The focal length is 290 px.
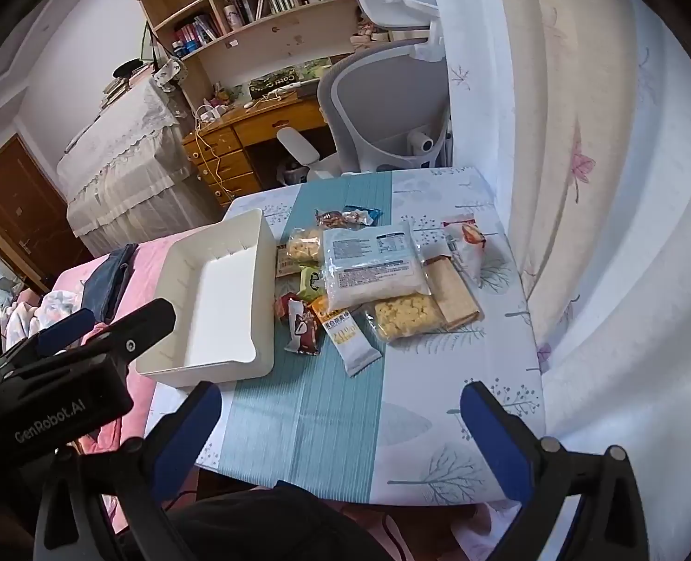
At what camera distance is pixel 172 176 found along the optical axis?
1353 mm

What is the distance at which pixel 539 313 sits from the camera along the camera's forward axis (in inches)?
13.51

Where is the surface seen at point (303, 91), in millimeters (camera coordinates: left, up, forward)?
(193, 892, 1109)

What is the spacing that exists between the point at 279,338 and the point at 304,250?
15.7 cm

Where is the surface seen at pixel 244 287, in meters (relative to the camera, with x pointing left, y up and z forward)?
(0.197, -0.013, 0.535)

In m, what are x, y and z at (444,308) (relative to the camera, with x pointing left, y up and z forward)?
(-0.145, -0.039, 0.398)

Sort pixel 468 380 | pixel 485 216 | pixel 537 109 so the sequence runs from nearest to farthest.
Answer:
pixel 537 109 → pixel 468 380 → pixel 485 216

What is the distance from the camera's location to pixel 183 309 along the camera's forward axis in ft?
1.753

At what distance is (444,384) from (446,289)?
144 millimetres

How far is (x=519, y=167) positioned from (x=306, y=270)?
0.376 meters

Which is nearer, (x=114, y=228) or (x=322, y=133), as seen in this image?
(x=322, y=133)

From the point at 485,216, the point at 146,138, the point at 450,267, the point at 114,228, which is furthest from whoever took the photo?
the point at 114,228

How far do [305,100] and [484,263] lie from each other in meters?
1.110

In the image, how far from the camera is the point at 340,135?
2.225 feet

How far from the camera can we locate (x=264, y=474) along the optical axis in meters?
0.319

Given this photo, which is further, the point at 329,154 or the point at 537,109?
the point at 329,154

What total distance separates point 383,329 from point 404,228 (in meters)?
0.163

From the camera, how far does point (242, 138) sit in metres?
1.269

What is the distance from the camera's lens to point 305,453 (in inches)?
13.02

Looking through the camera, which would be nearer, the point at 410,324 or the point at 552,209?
the point at 552,209

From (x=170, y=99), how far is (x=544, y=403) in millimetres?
1997

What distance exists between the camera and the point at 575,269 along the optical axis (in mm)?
239

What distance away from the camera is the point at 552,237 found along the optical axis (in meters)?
0.289
